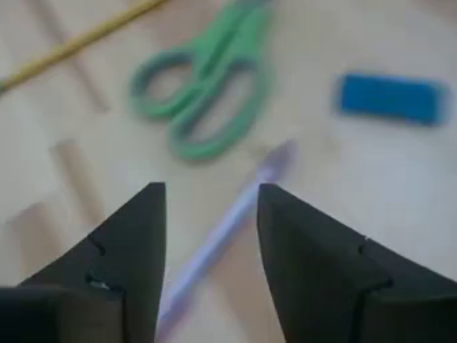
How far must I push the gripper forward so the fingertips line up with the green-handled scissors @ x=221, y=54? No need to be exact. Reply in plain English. The forward offset of the green-handled scissors @ x=221, y=54 from the gripper's fingertips along the approach axis is 16 cm.
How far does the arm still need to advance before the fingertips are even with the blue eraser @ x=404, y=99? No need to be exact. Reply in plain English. Along where the gripper points, the separation between its tips and the blue eraser @ x=404, y=99 is 11 cm.
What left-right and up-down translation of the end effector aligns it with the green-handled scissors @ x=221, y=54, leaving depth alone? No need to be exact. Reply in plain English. To aim the arm at the green-handled scissors @ x=221, y=54, jog it 2 cm to the right and 0 cm up.
